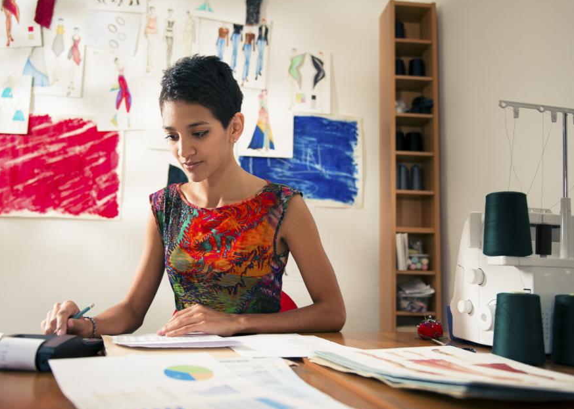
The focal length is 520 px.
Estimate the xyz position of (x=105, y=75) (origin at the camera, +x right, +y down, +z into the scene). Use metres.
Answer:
(-1.04, -0.74, 2.97)

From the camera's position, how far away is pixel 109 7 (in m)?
3.01

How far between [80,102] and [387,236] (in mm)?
1916

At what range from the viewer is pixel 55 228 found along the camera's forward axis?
2837 millimetres

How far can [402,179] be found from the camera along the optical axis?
3.03m

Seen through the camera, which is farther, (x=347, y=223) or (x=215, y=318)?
(x=347, y=223)

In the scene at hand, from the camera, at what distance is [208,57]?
1.42 m

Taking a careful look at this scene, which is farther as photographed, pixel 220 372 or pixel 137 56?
pixel 137 56

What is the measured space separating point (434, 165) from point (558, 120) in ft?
3.32

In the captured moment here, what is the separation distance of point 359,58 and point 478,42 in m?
0.83

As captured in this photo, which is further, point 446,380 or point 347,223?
point 347,223

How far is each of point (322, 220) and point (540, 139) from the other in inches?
53.5

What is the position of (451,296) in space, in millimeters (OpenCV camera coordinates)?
(878, 490, 2786)

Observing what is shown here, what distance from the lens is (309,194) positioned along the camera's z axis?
10.1ft

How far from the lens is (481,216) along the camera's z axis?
1.24 m

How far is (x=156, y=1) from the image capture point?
306cm

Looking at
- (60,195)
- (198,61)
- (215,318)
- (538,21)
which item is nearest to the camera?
(215,318)

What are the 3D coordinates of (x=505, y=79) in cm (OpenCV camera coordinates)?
(98, -56, 234)

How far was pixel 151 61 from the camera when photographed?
3.01 m

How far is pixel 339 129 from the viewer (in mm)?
3165

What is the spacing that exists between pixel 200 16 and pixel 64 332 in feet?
8.12

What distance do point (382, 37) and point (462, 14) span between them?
21.9 inches

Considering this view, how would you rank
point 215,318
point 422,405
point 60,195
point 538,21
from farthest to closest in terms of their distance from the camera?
point 60,195, point 538,21, point 215,318, point 422,405
